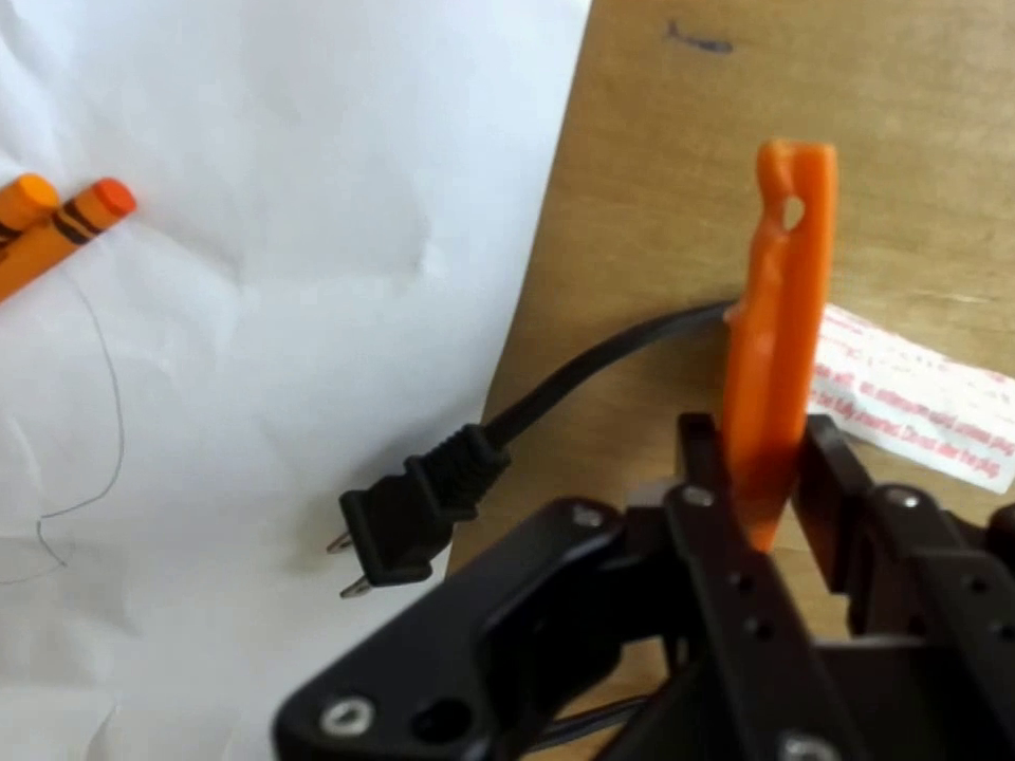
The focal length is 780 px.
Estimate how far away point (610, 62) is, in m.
0.164
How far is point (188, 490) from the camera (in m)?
0.190
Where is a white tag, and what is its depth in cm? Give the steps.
Position in the image: (926, 405)
Edges: (897, 453), (938, 353)
Span in the image = sqrt((938 - 897)^2 + (453 - 353)^2) = 108 px
True span: about 2.6 cm
Distance = focal length * true span / span in the image = 780 * 2.6 / 108 = 18.8 cm
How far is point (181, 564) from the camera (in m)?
0.201
